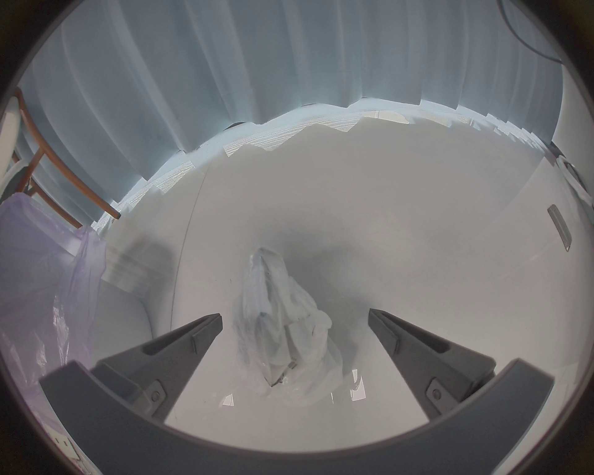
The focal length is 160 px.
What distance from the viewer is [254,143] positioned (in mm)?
357

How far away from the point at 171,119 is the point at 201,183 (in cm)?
18.7

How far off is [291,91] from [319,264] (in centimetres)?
42.4

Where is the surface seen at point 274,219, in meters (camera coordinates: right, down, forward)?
(-0.027, -0.024, 0.207)

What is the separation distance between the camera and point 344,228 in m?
0.179

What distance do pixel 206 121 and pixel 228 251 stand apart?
0.369 m

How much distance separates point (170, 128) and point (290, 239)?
0.432 meters

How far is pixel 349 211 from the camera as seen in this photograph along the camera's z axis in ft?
0.623

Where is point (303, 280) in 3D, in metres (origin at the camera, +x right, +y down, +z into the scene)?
(0.008, 0.043, 0.158)

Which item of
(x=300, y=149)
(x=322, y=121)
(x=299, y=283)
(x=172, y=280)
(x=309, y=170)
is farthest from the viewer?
(x=322, y=121)

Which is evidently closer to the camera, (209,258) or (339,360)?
(339,360)

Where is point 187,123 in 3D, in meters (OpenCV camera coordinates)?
(-0.262, -0.277, 0.288)

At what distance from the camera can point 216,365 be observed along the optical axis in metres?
0.126

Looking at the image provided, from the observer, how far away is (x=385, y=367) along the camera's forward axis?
0.331 ft

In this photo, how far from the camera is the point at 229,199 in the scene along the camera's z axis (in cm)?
25.3

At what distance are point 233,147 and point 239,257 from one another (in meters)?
0.339

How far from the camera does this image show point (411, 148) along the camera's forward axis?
0.774 ft

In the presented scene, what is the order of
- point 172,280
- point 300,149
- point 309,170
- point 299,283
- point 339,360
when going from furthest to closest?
point 300,149 → point 309,170 → point 172,280 → point 299,283 → point 339,360

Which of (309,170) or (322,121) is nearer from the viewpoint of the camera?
(309,170)

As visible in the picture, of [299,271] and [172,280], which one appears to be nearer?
[299,271]

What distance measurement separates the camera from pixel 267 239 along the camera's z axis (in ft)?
0.635

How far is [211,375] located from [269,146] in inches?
16.03

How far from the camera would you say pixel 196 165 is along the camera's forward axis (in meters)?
0.375
